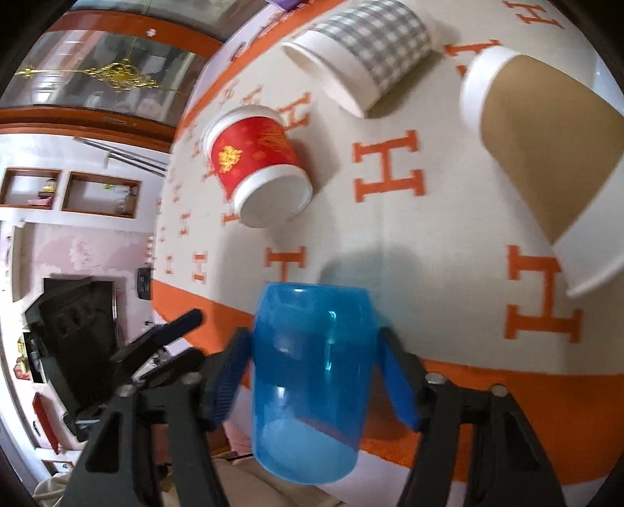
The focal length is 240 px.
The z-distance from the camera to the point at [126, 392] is 2.4 inches.
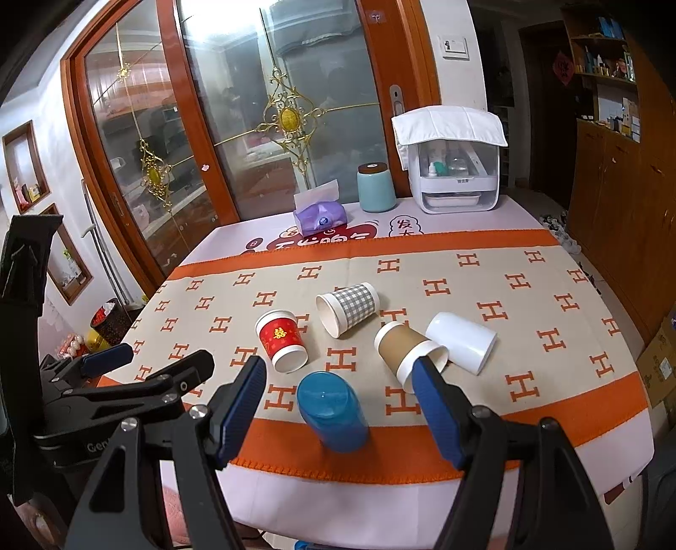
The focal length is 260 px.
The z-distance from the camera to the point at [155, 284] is 49.4 inches.
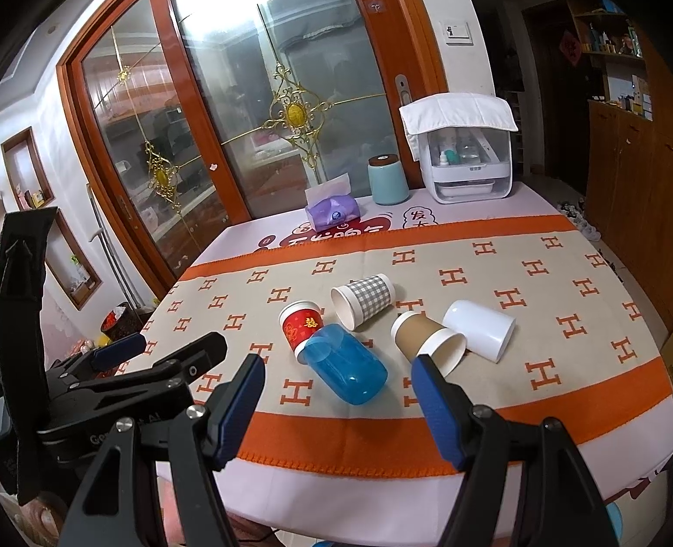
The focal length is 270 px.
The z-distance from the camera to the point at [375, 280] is 16.1 inches.
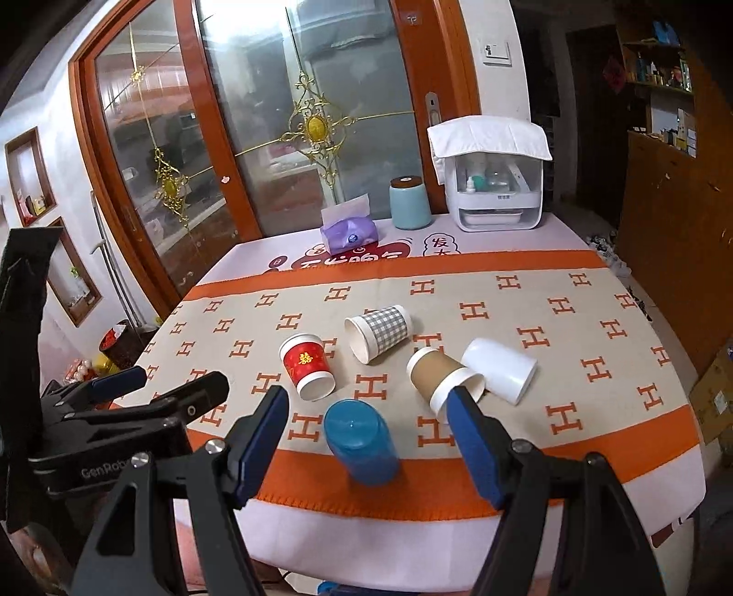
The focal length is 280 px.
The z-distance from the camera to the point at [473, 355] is 13.1 inches.
